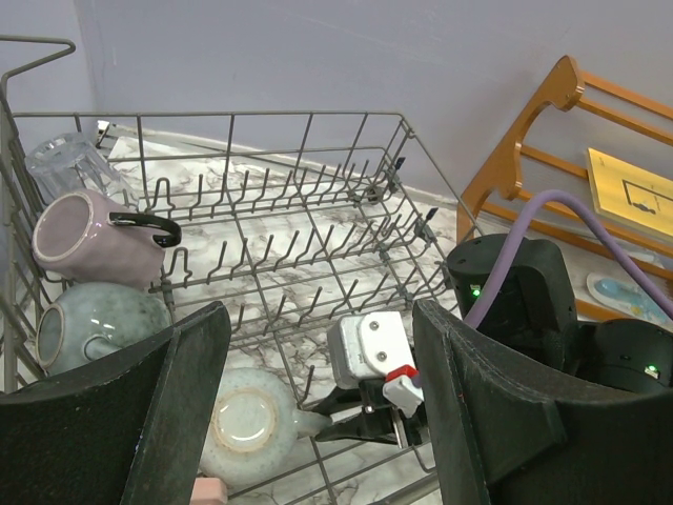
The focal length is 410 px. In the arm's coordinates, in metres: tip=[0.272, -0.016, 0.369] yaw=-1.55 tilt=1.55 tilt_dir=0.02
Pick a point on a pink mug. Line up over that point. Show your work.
Pink mug: pixel (87, 237)
Going straight down, the gripper lands at: (249, 457)
Error right in the image ≈ -0.166 m
Error up in the image ≈ 0.161 m
Image right, in the arm's axes = (cos(yaw), sin(yaw)) = (cos(-1.55), sin(-1.55)) = (0.021, -1.000)
Image up, in the arm's axes = (-sin(yaw), cos(yaw)) = (1.000, 0.021)
Move = error right × image right + error up × image up = -0.166 × (0.021, -1.000) + 0.161 × (1.000, 0.021) = (0.158, 0.169) m
New position = tip + move = (0.272, -0.016) + (0.158, 0.169) = (0.430, 0.153) m
Distance to move = √(0.158² + 0.169²) = 0.231 m
Lined up to begin with (within 0.02 m)? 0.231 ≥ 0.02, so no
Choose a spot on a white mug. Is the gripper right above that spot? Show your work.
White mug: pixel (258, 423)
Going straight down, the gripper lands at: (249, 457)
Error right in the image ≈ 0.004 m
Error up in the image ≈ 0.027 m
Image right, in the arm's axes = (cos(yaw), sin(yaw)) = (cos(-1.55), sin(-1.55)) = (0.021, -1.000)
Image up, in the arm's axes = (-sin(yaw), cos(yaw)) = (1.000, 0.021)
Move = error right × image right + error up × image up = 0.004 × (0.021, -1.000) + 0.027 × (1.000, 0.021) = (0.027, -0.003) m
New position = tip + move = (0.272, -0.016) + (0.027, -0.003) = (0.299, -0.019) m
Distance to move = √(0.027² + (-0.003)²) = 0.027 m
Lined up (within 0.02 m)? 0.027 ≥ 0.02, so no
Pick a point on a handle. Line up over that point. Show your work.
Handle: pixel (309, 423)
Going straight down, the gripper lands at: (249, 457)
Error right in the image ≈ 0.050 m
Error up in the image ≈ 0.034 m
Image right, in the arm's axes = (cos(yaw), sin(yaw)) = (cos(-1.55), sin(-1.55)) = (0.021, -1.000)
Image up, in the arm's axes = (-sin(yaw), cos(yaw)) = (1.000, 0.021)
Move = error right × image right + error up × image up = 0.050 × (0.021, -1.000) + 0.034 × (1.000, 0.021) = (0.035, -0.049) m
New position = tip + move = (0.272, -0.016) + (0.035, -0.049) = (0.307, -0.065) m
Distance to move = √(0.035² + (-0.049)²) = 0.060 m
Lined up to begin with (within 0.02 m)? 0.060 ≥ 0.02, so no
